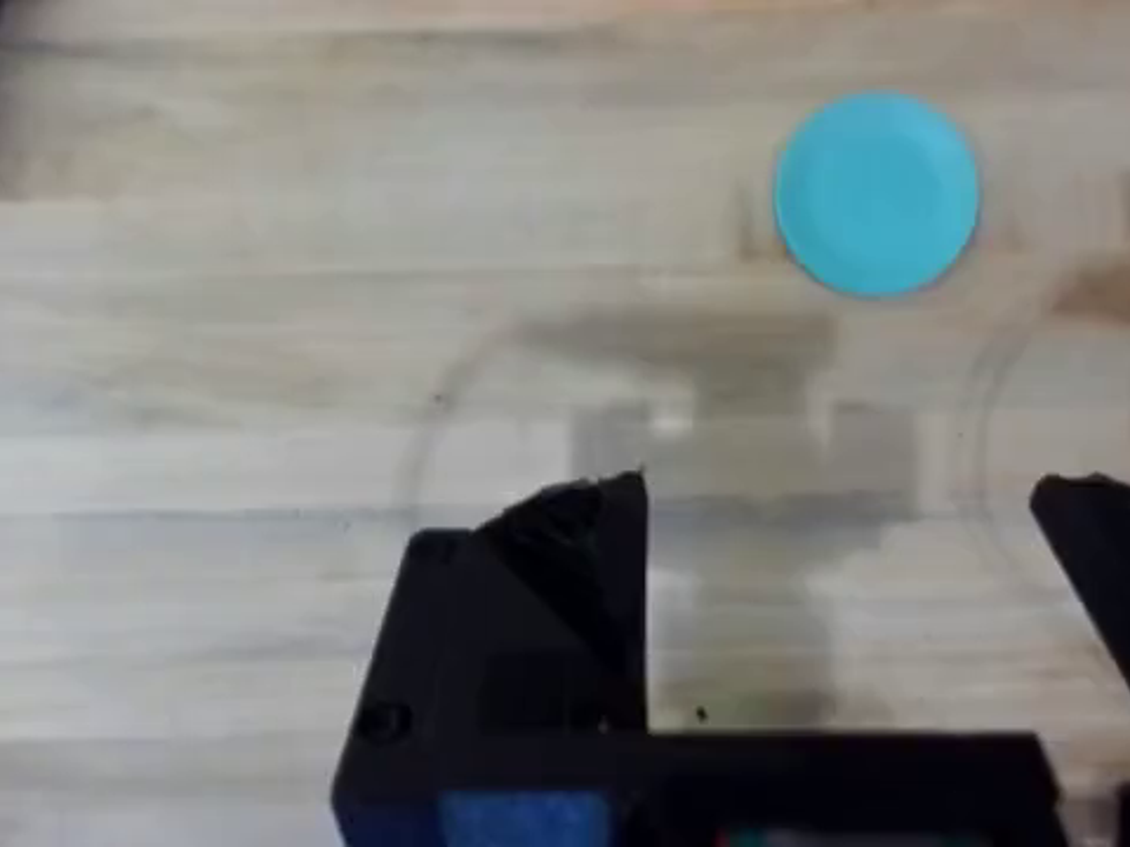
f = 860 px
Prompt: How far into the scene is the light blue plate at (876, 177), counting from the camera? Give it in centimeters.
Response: 48.7

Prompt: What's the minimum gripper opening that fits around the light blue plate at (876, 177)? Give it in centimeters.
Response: 11.4

